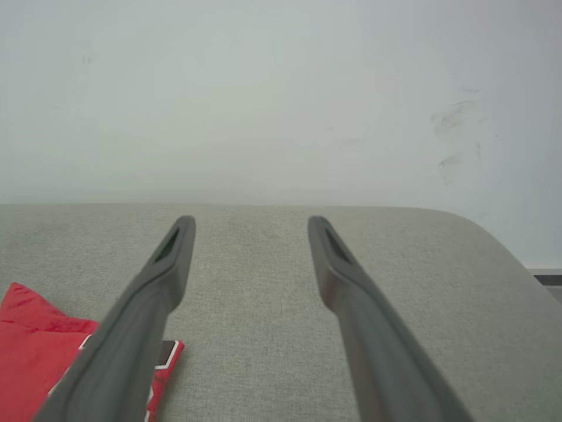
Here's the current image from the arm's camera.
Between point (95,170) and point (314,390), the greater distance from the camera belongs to point (95,170).
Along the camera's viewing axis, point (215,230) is 428 mm out.
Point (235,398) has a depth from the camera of 229 mm.
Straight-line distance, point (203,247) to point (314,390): 223 mm.
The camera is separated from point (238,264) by 359 mm.
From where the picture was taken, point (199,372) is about 242 mm away.
